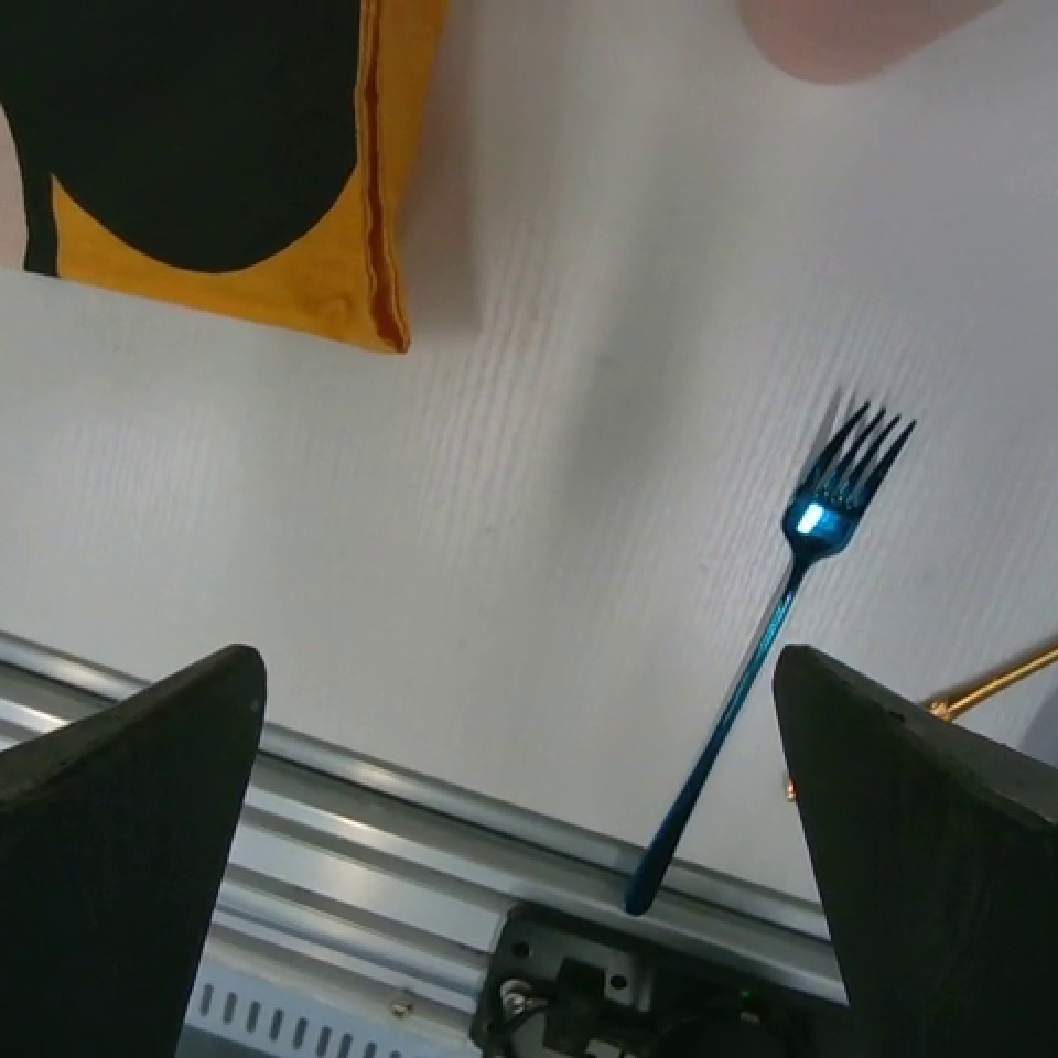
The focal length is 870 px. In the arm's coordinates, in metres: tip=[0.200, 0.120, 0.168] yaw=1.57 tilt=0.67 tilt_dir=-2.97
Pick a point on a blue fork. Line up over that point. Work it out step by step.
Blue fork: pixel (829, 505)
Where the gripper would land: (583, 500)
Error right in the picture ≈ 0.083 m
Error up in the picture ≈ 0.001 m
Picture right, in the arm's axes = (cos(yaw), sin(yaw)) = (cos(1.57), sin(1.57)) = (0.001, 1.000)
Picture up, in the arm's axes = (-sin(yaw), cos(yaw)) = (-1.000, 0.001)
Move = error right × picture right + error up × picture up = 0.083 × (0.001, 1.000) + 0.001 × (-1.000, 0.001) = (-0.001, 0.083) m
Goal = tip + move = (0.200, 0.120) + (-0.001, 0.083) = (0.199, 0.203) m
Length of the move = √((-0.001)² + 0.083²) = 0.083 m
Already lined up (within 0.02 m)? 0.083 ≥ 0.02, so no
